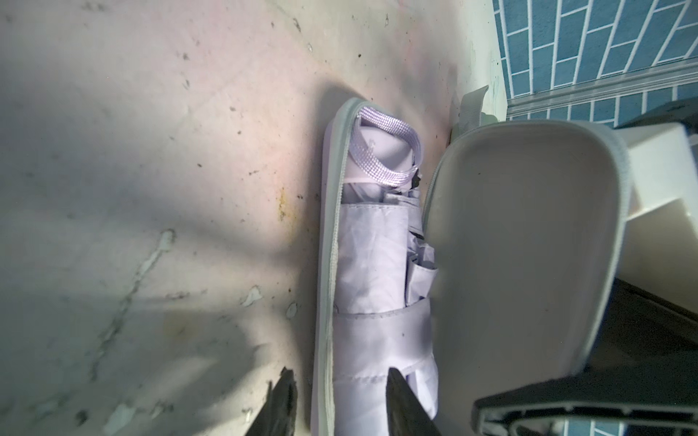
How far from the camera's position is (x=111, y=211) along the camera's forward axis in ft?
0.210

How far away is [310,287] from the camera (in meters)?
0.121

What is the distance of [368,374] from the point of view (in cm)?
11.5

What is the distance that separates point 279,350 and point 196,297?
0.148 feet

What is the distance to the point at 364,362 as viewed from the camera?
115 mm

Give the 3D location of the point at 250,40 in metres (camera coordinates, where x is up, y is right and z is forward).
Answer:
(0.066, -0.033, 0.089)

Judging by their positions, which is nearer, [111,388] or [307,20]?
[111,388]

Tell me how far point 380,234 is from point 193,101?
8.5 centimetres

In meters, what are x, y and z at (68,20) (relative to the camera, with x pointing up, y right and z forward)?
(0.046, -0.063, 0.056)

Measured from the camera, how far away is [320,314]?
4.43 inches

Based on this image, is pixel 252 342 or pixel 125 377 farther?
pixel 252 342

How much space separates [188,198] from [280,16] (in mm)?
78

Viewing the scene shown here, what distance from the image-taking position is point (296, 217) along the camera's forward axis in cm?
11.1

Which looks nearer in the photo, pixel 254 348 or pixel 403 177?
pixel 254 348

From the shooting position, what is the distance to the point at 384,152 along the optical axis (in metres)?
0.120

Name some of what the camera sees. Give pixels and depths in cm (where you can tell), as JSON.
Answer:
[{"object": "grey-white lid", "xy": [520, 245]}, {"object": "lilac umbrella", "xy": [377, 263], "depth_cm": 11.5}]

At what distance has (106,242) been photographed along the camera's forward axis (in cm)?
6.4

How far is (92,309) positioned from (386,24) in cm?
19.5
